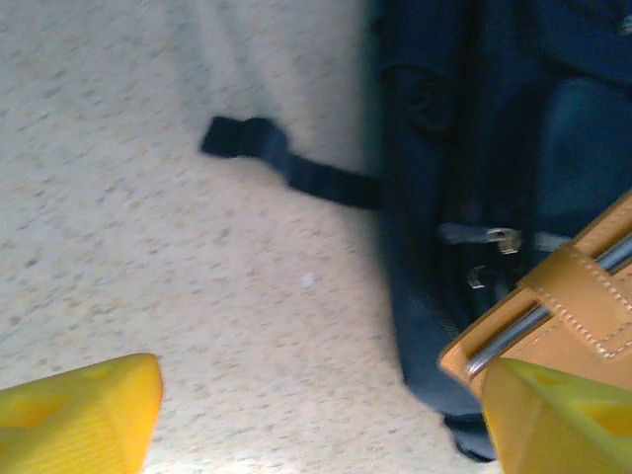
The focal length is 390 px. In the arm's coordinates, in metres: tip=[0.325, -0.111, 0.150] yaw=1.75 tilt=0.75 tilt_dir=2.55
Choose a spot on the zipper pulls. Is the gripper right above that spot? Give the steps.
Zipper pulls: at (484, 237)
Spot straight below the gripper: (185, 305)
Gap right in the picture ≈ 0.146 m
Gap up in the picture ≈ 0.039 m
Picture right, in the arm's axes = (cos(yaw), sin(yaw)) = (cos(1.75), sin(1.75)) = (-0.178, 0.984)
Picture up, in the arm's axes = (-sin(yaw), cos(yaw)) = (-0.984, -0.178)
Move = gap right × picture right + gap up × picture up = 0.146 × (-0.178, 0.984) + 0.039 × (-0.984, -0.178) = (-0.064, 0.137) m
Target = tip + move = (0.325, -0.111) + (-0.064, 0.137) = (0.261, 0.026) m
Distance to move = √((-0.064)² + 0.137²) = 0.151 m
Lined up (within 0.02 m)? 0.151 ≥ 0.02, so no
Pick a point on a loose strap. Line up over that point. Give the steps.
Loose strap: at (291, 171)
Spot straight below the gripper: (185, 305)
Gap right in the picture ≈ 0.065 m
Gap up in the picture ≈ 0.082 m
Picture right, in the arm's axes = (cos(yaw), sin(yaw)) = (cos(1.75), sin(1.75)) = (-0.178, 0.984)
Picture up, in the arm's axes = (-sin(yaw), cos(yaw)) = (-0.984, -0.178)
Move = gap right × picture right + gap up × picture up = 0.065 × (-0.178, 0.984) + 0.082 × (-0.984, -0.178) = (-0.092, 0.049) m
Target = tip + move = (0.325, -0.111) + (-0.092, 0.049) = (0.233, -0.062) m
Distance to move = √((-0.092)² + 0.049²) = 0.104 m
Lined up to begin with (within 0.02 m)? 0.104 ≥ 0.02, so no
